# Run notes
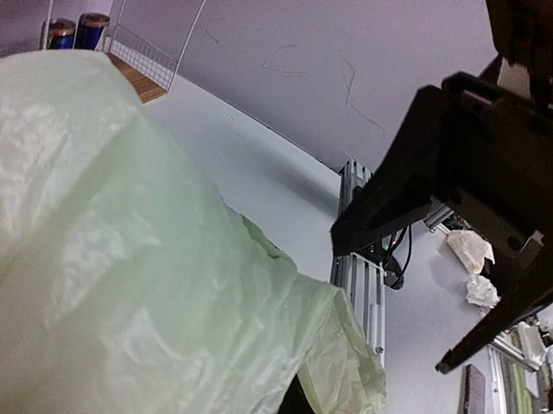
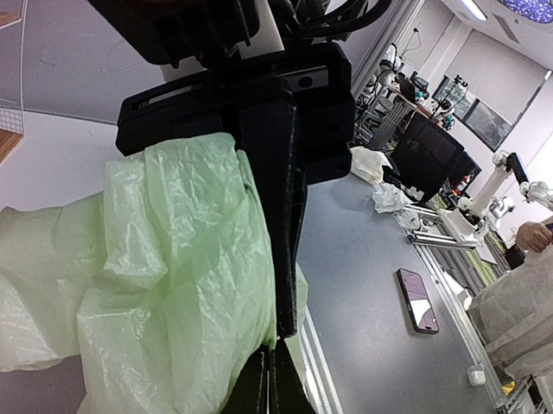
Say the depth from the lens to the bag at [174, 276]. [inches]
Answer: Around 2.6 inches
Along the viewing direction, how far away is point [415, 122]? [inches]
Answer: Around 72.9 inches
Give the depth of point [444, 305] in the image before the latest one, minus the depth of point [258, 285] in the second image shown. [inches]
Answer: 19.0 inches
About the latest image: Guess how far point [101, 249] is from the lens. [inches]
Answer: Around 2.7 inches
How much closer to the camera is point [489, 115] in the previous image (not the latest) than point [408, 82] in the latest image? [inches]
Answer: 101.2 inches
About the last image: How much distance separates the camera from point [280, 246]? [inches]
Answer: Around 3.5 inches
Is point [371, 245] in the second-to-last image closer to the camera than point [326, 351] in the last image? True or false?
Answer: False
